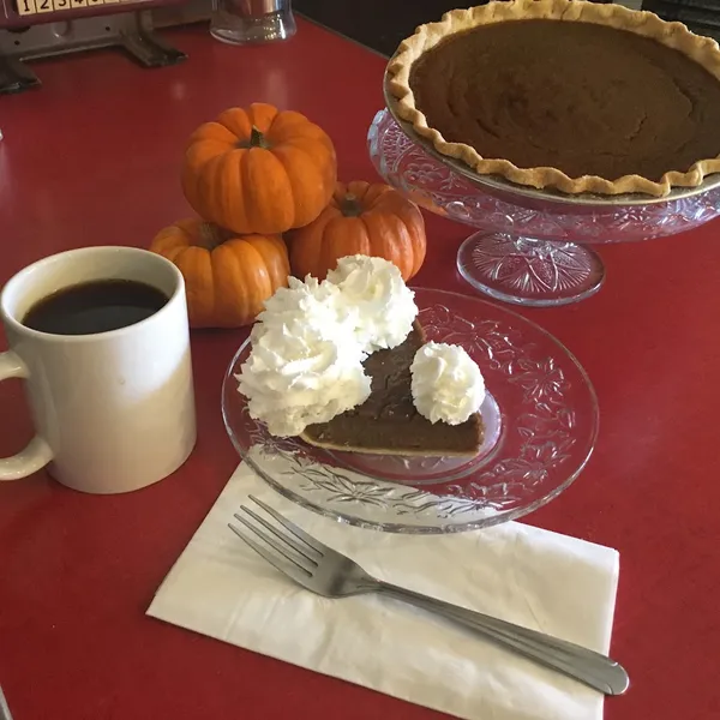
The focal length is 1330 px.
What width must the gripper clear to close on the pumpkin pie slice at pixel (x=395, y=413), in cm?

about 7.9 centimeters

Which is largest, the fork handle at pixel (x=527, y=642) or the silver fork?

the silver fork

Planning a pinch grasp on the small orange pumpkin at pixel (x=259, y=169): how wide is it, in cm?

about 8.0 centimeters

